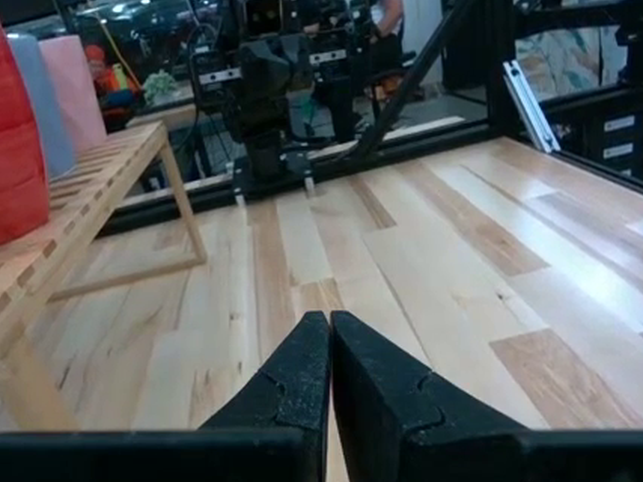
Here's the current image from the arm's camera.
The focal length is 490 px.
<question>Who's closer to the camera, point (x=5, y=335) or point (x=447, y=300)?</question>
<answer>point (x=5, y=335)</answer>
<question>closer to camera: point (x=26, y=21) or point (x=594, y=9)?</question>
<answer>point (x=594, y=9)</answer>
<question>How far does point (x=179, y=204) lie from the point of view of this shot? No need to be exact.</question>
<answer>55 cm</answer>
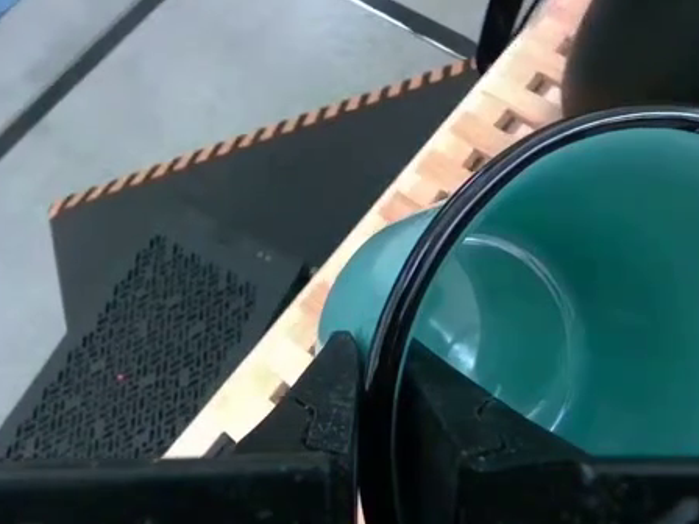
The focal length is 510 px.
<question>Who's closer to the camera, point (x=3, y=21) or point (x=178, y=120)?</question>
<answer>point (x=178, y=120)</answer>
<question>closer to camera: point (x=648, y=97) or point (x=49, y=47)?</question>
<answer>point (x=648, y=97)</answer>
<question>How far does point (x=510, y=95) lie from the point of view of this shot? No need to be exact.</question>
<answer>24 cm</answer>
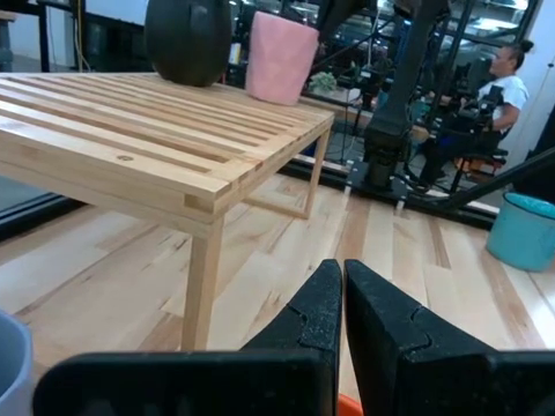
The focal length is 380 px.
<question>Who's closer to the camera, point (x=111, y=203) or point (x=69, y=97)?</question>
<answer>point (x=111, y=203)</answer>
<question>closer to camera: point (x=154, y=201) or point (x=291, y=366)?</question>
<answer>point (x=291, y=366)</answer>
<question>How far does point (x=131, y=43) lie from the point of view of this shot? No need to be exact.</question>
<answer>425 cm</answer>
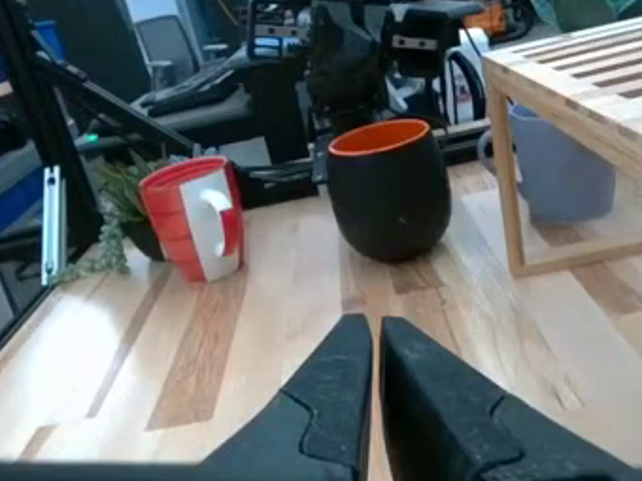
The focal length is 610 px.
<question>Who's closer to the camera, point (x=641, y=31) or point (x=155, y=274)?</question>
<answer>point (x=641, y=31)</answer>
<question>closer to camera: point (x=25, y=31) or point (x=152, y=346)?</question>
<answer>point (x=152, y=346)</answer>
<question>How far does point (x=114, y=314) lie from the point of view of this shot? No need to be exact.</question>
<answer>60 cm</answer>
